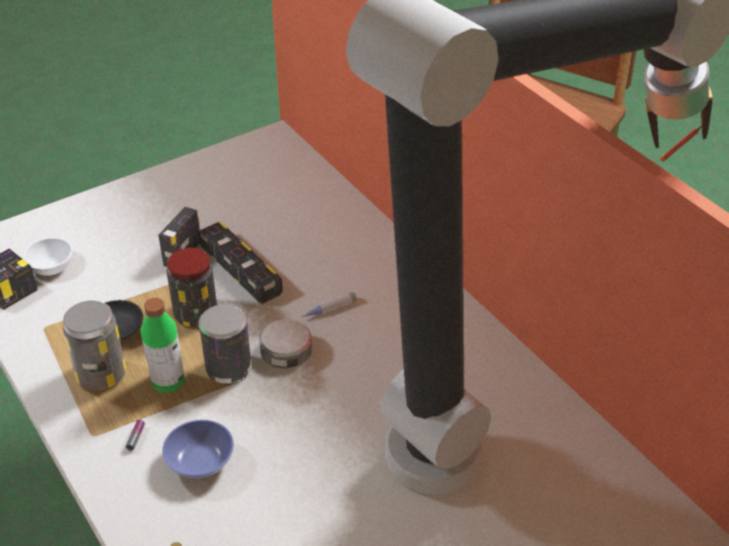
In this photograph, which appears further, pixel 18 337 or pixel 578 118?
pixel 18 337

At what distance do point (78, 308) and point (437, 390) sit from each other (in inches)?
23.20

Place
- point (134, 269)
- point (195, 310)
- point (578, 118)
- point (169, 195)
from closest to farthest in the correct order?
point (578, 118) → point (195, 310) → point (134, 269) → point (169, 195)

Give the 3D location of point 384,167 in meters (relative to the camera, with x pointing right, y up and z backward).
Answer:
(0.035, 0.191, -1.996)

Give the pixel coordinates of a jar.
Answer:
[190, 285]

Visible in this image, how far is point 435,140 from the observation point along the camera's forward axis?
3.859ft

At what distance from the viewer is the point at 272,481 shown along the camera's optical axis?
1.603 meters

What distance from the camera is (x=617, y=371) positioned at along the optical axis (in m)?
1.610

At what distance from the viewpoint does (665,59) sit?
142.9 centimetres

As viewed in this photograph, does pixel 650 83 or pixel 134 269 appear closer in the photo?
pixel 650 83

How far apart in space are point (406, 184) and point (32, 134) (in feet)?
8.961

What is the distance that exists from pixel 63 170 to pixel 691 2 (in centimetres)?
257.2

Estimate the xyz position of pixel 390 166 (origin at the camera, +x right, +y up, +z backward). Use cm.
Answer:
(2.9, 12.0, -123.5)

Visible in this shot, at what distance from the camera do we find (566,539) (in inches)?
60.07

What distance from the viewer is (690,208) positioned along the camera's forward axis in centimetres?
134.7

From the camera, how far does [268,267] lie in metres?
1.900

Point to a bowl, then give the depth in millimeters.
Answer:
[198,448], 1646 millimeters

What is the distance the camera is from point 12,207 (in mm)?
3378

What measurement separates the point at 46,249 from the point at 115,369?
36.5 centimetres
